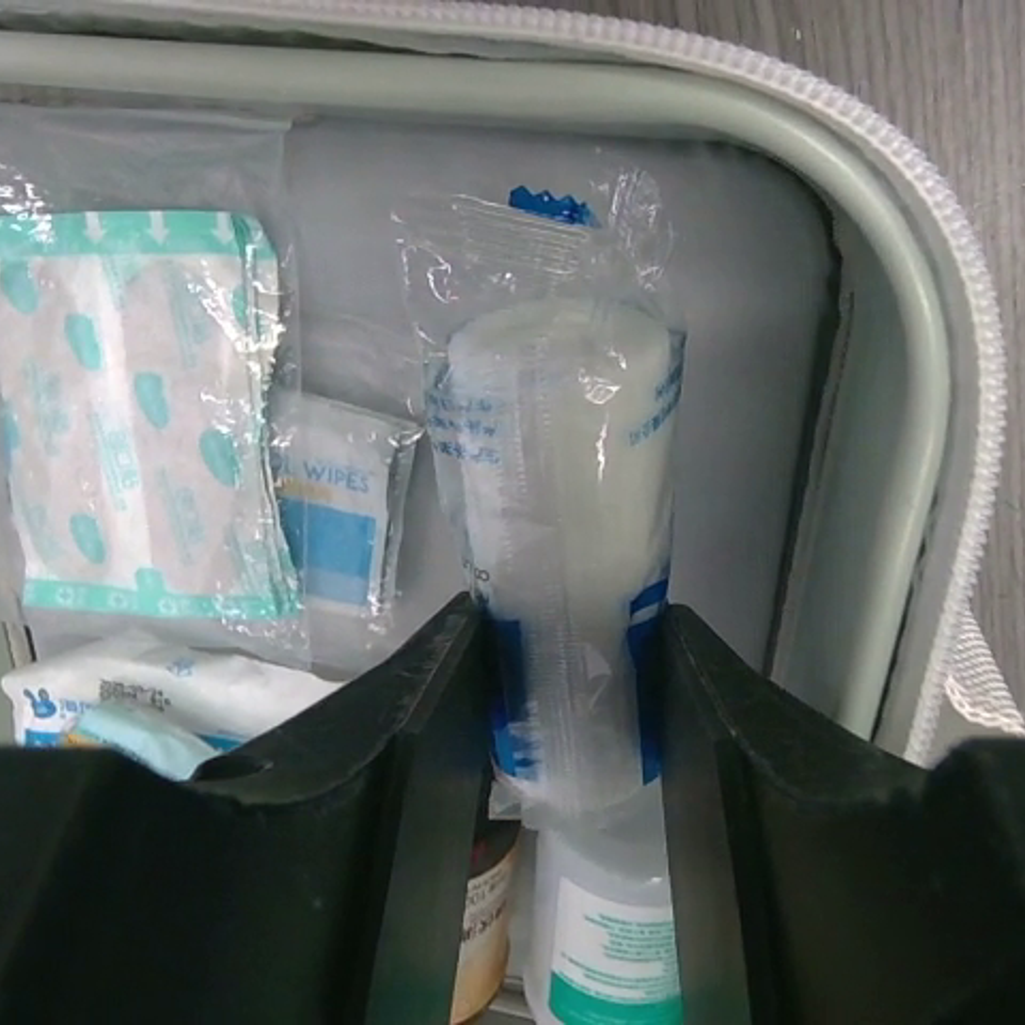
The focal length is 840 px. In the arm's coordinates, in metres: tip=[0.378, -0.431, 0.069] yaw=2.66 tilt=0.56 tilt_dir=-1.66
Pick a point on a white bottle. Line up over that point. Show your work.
White bottle: at (613, 949)
Going straight down, the gripper lands at: (568, 611)
Offset right in the picture ≈ 0.010 m
Offset up in the picture ≈ -0.076 m
Picture right, in the arm's axes = (cos(yaw), sin(yaw)) = (cos(2.66), sin(2.66)) = (-0.886, 0.463)
Picture up, in the arm's axes = (-sin(yaw), cos(yaw)) = (-0.463, -0.886)
Move = offset right × picture right + offset up × picture up = 0.010 × (-0.886, 0.463) + (-0.076) × (-0.463, -0.886) = (0.026, 0.072) m
Goal = tip + move = (0.378, -0.431) + (0.026, 0.072) = (0.404, -0.359) m
Length of the move = √(0.026² + 0.072²) = 0.077 m
Lined up already (within 0.02 m)? 0.077 ≥ 0.02, so no
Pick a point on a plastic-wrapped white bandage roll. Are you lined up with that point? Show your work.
Plastic-wrapped white bandage roll: at (556, 449)
Going straight down, the gripper lands at: (568, 611)
Offset right in the picture ≈ 0.005 m
Offset up in the picture ≈ 0.038 m
Picture right, in the arm's axes = (cos(yaw), sin(yaw)) = (cos(2.66), sin(2.66)) = (-0.886, 0.463)
Picture up, in the arm's axes = (-sin(yaw), cos(yaw)) = (-0.463, -0.886)
Move = offset right × picture right + offset up × picture up = 0.005 × (-0.886, 0.463) + 0.038 × (-0.463, -0.886) = (-0.022, -0.031) m
Goal = tip + move = (0.378, -0.431) + (-0.022, -0.031) = (0.356, -0.462) m
Length of the move = √((-0.022)² + (-0.031)²) = 0.038 m
Lined up (within 0.02 m)? 0.038 ≥ 0.02, so no
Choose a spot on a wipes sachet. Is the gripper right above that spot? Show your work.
Wipes sachet: at (336, 502)
Going straight down, the gripper lands at: (568, 611)
Offset right in the picture ≈ -0.059 m
Offset up in the picture ≈ 0.005 m
Picture right, in the arm's axes = (cos(yaw), sin(yaw)) = (cos(2.66), sin(2.66)) = (-0.886, 0.463)
Picture up, in the arm's axes = (-sin(yaw), cos(yaw)) = (-0.463, -0.886)
Move = offset right × picture right + offset up × picture up = -0.059 × (-0.886, 0.463) + 0.005 × (-0.463, -0.886) = (0.050, -0.032) m
Goal = tip + move = (0.378, -0.431) + (0.050, -0.032) = (0.428, -0.463) m
Length of the move = √(0.050² + (-0.032)²) = 0.059 m
Lined up (within 0.02 m)? 0.059 ≥ 0.02, so no
